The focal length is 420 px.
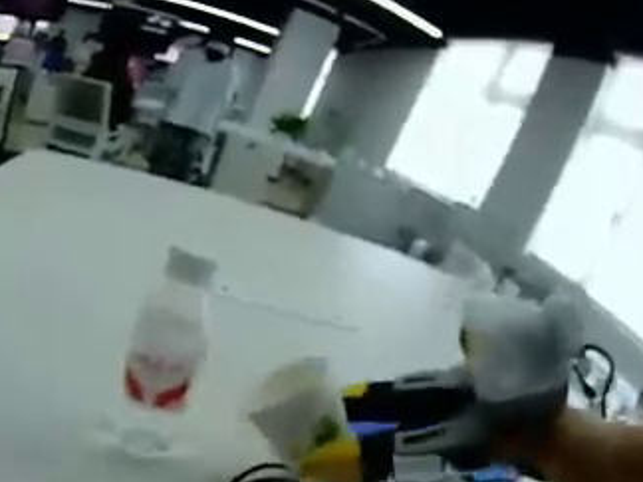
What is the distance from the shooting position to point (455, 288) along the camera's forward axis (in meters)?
1.297

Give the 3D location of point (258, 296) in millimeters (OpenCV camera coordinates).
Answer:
(-95, 85, 638)

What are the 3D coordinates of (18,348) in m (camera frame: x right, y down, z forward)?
(-0.288, 0.089, 0.317)

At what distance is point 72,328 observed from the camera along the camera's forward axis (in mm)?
382

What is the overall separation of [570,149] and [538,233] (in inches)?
28.59

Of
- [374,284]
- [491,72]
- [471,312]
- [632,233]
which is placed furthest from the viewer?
[491,72]

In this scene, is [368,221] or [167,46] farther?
[167,46]

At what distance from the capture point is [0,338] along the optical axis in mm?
315

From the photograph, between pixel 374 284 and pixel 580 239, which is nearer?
pixel 374 284

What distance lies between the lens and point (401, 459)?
0.230 meters

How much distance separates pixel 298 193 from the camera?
13.418 ft

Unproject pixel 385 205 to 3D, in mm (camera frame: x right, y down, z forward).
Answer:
(393, -223, 2555)

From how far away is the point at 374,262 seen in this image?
3.680 ft

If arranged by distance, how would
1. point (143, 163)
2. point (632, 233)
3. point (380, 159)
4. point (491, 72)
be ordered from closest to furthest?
point (632, 233)
point (143, 163)
point (491, 72)
point (380, 159)

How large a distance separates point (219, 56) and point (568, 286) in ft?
9.023

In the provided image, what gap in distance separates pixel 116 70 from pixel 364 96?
3.825 metres

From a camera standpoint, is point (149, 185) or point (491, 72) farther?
point (491, 72)

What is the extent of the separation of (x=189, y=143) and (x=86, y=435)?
8.976 ft

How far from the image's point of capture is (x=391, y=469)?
23.2 centimetres

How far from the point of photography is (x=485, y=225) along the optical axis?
112.01 inches

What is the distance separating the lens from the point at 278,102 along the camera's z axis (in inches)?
215.37

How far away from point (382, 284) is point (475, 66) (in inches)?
154.09

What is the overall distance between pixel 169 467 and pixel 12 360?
0.600ft
